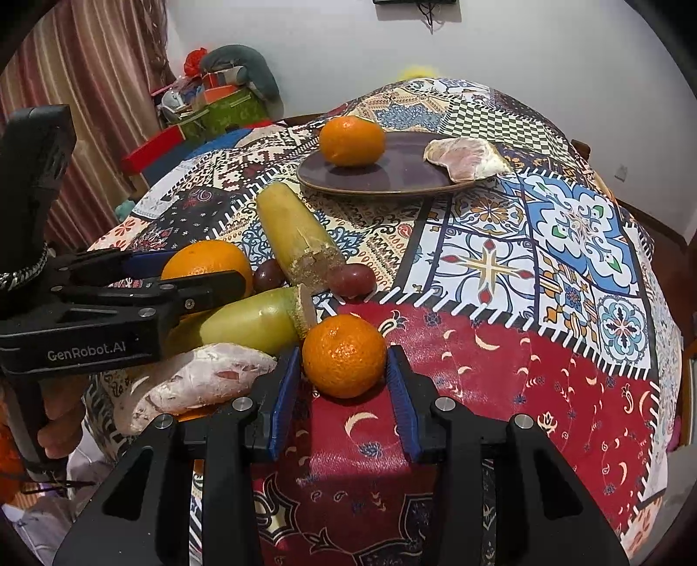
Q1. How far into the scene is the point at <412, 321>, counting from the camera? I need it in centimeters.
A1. That's 13.4 cm.

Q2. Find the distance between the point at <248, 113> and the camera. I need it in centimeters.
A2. 134.3 cm from the camera.

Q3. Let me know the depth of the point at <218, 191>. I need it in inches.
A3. That's 10.5 in.

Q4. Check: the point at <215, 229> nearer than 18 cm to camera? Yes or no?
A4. no

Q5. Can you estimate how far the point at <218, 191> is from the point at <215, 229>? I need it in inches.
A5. That's roughly 2.8 in.

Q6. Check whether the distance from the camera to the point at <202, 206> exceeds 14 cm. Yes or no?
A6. yes

